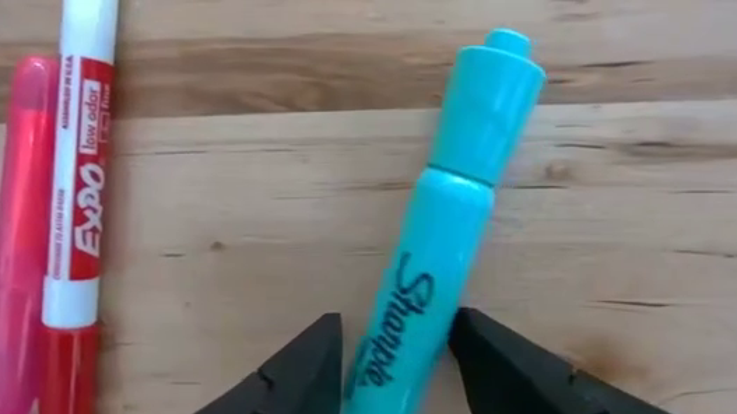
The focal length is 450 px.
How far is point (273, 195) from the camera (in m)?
0.105
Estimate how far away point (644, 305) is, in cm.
10.4
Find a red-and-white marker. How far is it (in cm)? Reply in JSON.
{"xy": [79, 182], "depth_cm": 9.8}
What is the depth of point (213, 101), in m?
0.103
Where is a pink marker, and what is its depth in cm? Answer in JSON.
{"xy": [13, 238], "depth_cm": 10.0}
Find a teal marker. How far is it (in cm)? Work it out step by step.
Position in the image: (428, 266)
Endpoints: (392, 257), (464, 282)
Span in the image = sqrt((464 - 392)^2 + (282 - 257)^2) = 76 px
Real span ≈ 1.6 cm
Depth = focal length * real span / span in the image = 450 * 1.6 / 76 = 9.5 cm
